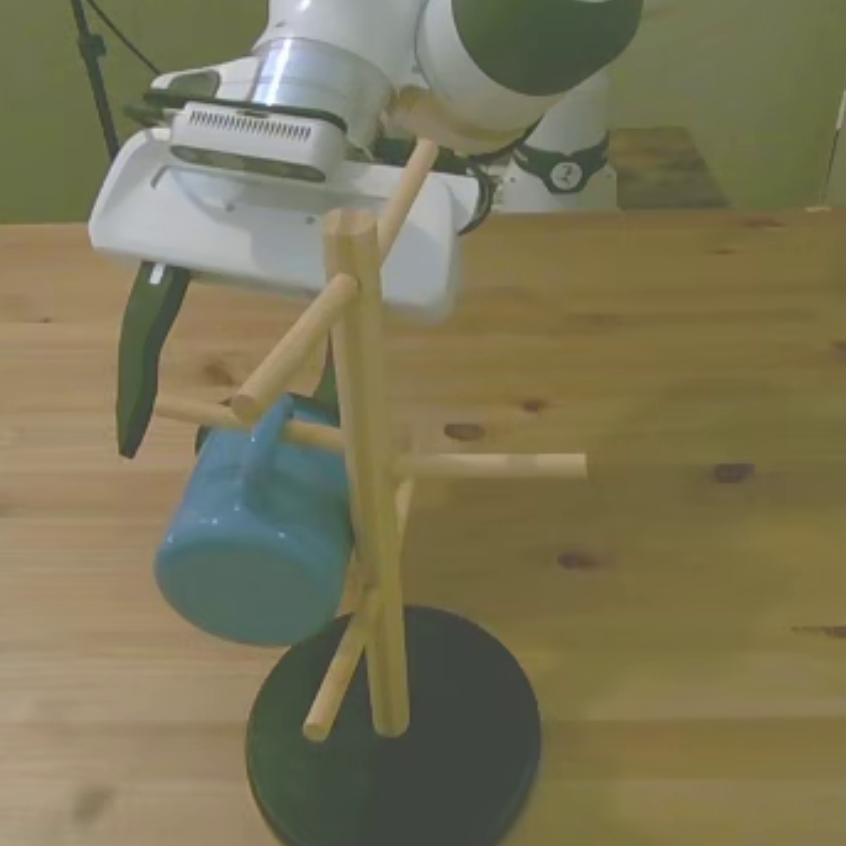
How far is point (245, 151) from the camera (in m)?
0.512
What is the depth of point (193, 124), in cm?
51.7
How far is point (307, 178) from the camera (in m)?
0.510
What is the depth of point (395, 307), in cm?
50.2
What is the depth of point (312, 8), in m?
0.518
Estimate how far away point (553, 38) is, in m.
0.562
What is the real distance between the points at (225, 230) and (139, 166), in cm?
6.6
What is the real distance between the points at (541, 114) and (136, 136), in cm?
22.7
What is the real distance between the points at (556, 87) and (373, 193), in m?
0.135
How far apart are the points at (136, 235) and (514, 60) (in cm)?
23.3
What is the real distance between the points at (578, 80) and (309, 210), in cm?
18.4
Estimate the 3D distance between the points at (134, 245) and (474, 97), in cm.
21.2
